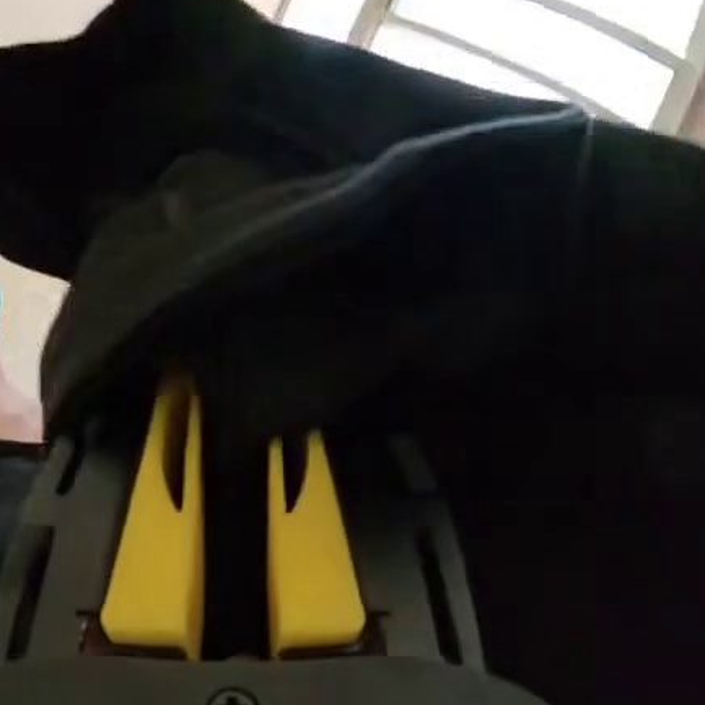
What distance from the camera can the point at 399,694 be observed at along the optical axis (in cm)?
4.7

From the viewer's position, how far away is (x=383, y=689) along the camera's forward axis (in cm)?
4.8

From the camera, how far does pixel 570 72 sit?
4.723 feet

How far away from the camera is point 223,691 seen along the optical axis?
0.04 metres

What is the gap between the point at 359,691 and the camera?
4.7cm

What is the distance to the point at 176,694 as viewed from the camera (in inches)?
1.64

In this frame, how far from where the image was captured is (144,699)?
4.0 centimetres

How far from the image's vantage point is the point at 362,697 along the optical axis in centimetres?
4.6
